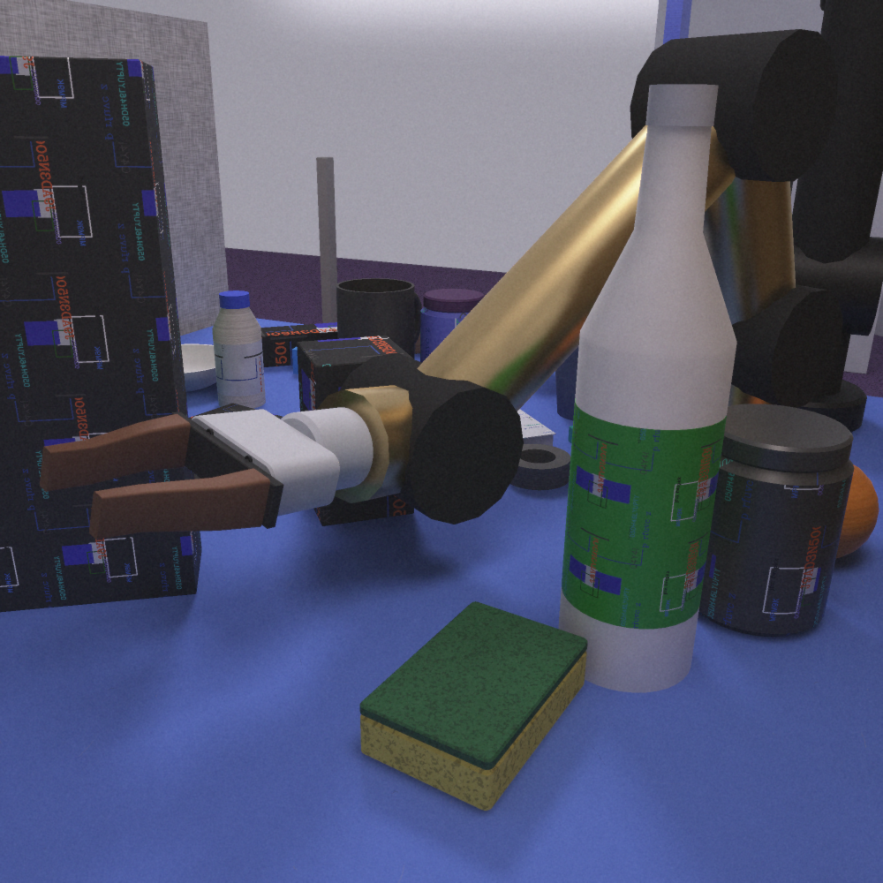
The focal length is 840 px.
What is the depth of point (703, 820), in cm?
36.8
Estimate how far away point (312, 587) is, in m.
0.55
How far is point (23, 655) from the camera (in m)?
0.47
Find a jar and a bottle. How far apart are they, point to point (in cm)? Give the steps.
Jar: pixel (776, 519), depth ≈ 46.7 cm
Bottle: pixel (238, 352), depth ≈ 85.3 cm
Gap in the image plane ≈ 41.5 cm
Depth gap = 85.3 − 46.7 = 38.6 cm
Total distance = √(gap in the image plane² + depth gap²) = √(41.5² + 38.6²) = 56.7 cm
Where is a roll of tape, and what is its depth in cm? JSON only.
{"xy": [544, 472], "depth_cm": 68.9}
